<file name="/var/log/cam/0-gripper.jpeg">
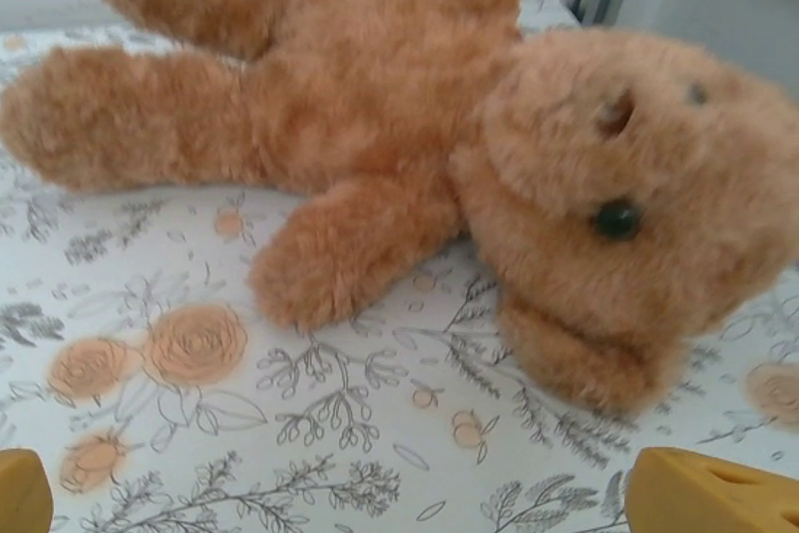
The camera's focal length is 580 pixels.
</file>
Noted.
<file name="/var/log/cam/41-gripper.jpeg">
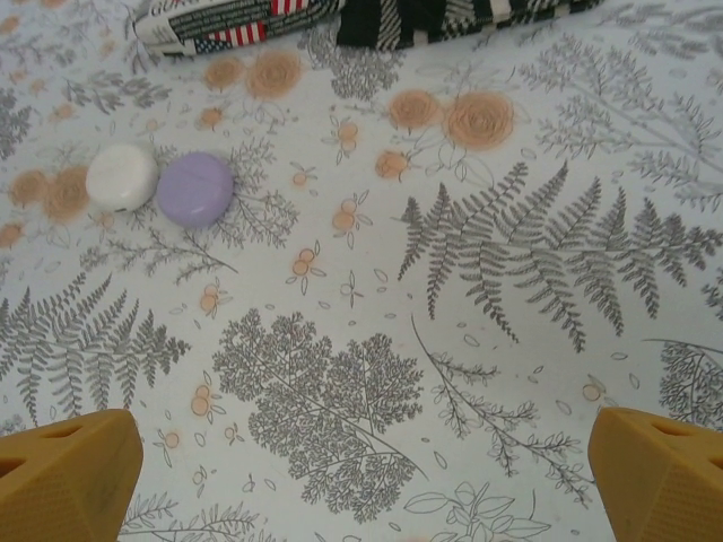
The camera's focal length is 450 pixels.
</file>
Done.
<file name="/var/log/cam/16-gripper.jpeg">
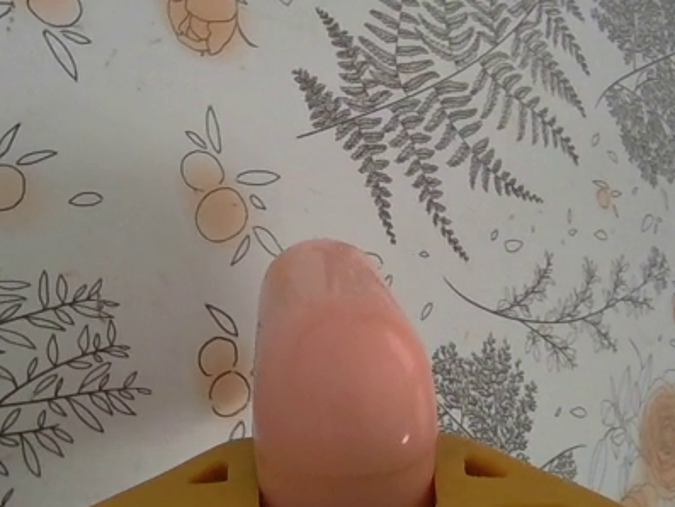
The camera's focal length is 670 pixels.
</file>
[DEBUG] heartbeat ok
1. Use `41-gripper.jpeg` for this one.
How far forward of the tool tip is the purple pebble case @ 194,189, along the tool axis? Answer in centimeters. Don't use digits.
twenty centimetres
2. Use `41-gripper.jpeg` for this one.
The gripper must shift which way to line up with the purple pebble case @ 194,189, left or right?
left
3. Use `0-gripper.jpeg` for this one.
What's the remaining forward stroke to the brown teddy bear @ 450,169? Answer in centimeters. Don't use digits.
fourteen centimetres
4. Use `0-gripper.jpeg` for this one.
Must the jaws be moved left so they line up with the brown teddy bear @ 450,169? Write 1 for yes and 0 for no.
0
